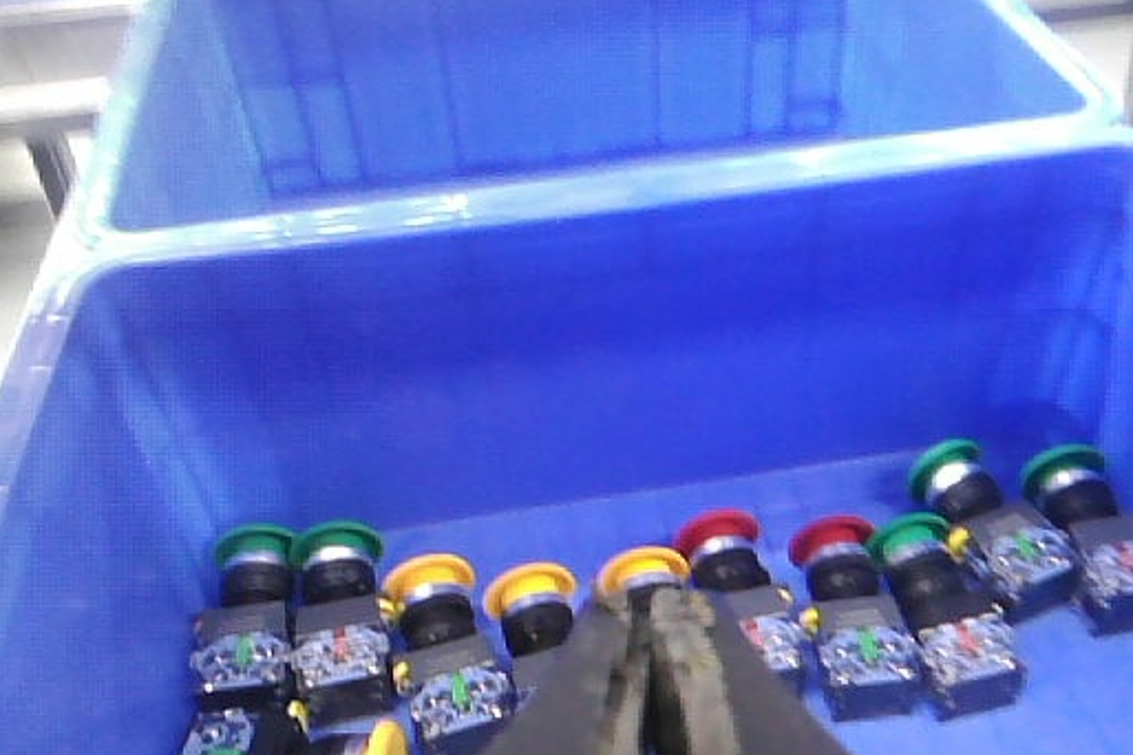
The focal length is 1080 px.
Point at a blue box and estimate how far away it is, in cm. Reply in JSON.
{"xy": [332, 76], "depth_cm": 67.5}
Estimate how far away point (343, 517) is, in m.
0.481
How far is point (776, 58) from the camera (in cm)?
72.1
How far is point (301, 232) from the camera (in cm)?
39.7
